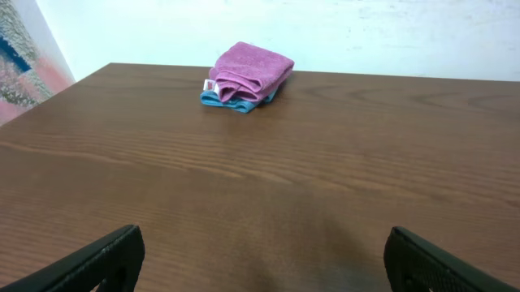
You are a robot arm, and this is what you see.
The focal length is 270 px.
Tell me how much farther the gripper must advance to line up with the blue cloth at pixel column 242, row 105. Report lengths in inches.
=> 14.8 in
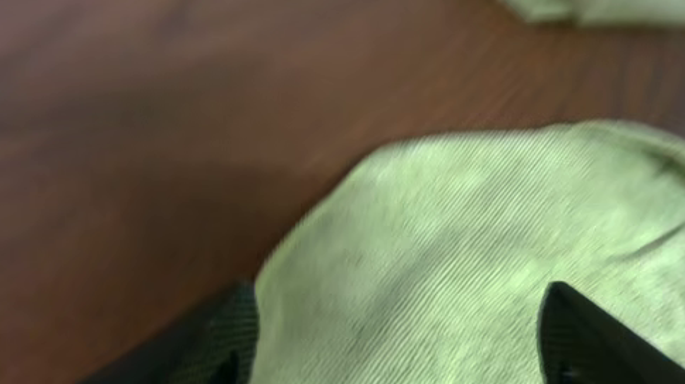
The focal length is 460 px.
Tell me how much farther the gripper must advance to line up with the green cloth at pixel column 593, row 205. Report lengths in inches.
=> 5.6 in
